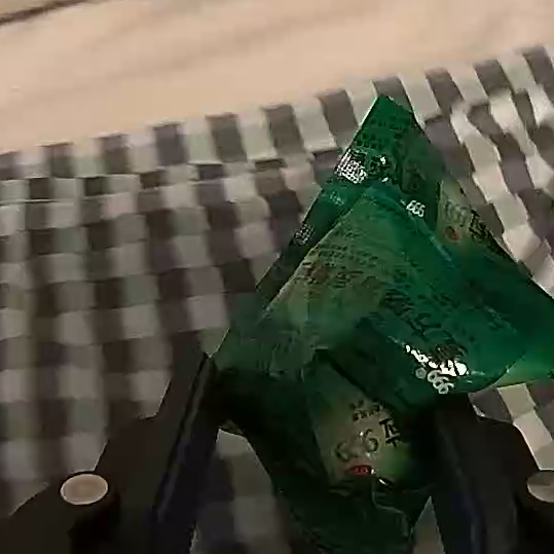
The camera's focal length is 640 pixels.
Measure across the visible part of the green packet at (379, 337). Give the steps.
Actual size ≈ 5.7 cm
Opposite edges: (265, 466), (482, 222)
Apparent size = √((482 − 265)² + (466 − 222)²) = 327 px
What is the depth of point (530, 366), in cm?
9.4
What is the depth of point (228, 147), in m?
0.202
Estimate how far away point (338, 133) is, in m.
0.203
